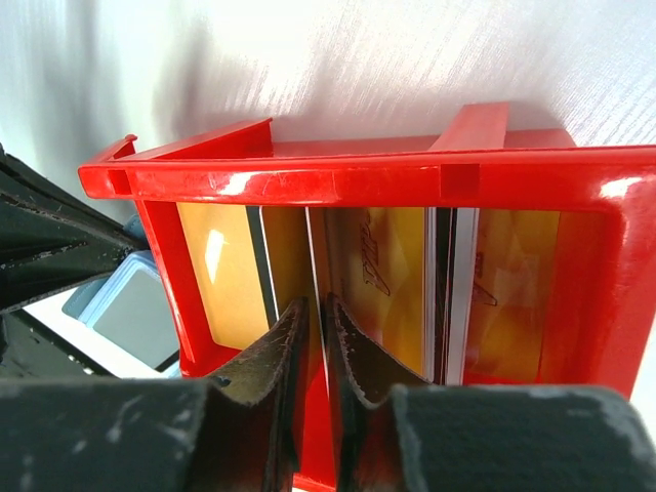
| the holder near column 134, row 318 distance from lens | 23.5 cm |
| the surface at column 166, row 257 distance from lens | 15.9 cm |
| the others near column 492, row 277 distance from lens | 13.6 cm |
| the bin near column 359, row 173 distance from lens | 8.0 cm |
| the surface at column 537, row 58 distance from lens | 12.5 cm |
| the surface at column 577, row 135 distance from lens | 13.0 cm |
